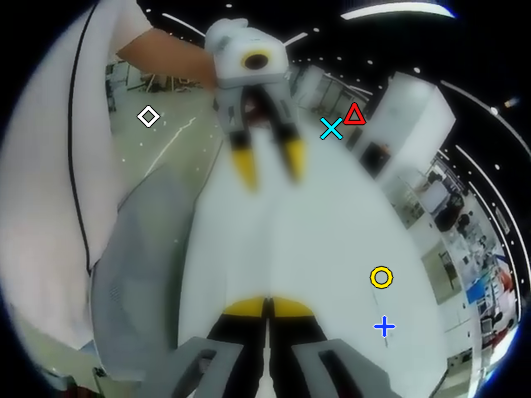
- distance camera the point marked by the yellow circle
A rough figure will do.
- ~53 centimetres.
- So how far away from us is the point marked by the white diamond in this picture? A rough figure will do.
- ~285 centimetres.
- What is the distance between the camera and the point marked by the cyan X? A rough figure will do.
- ~506 centimetres.
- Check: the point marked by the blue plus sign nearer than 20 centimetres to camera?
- No.
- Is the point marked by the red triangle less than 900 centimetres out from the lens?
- Yes.
